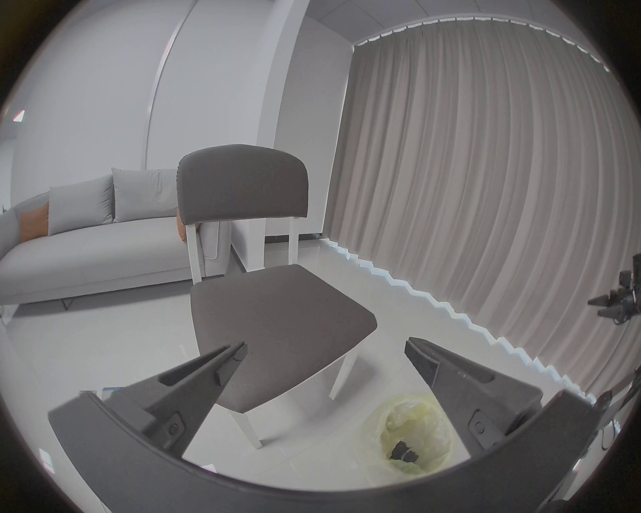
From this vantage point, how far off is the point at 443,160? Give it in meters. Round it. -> 1.14 metres
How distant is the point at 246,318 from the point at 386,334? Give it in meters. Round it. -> 0.87 metres
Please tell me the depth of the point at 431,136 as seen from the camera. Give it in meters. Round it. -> 1.13 metres
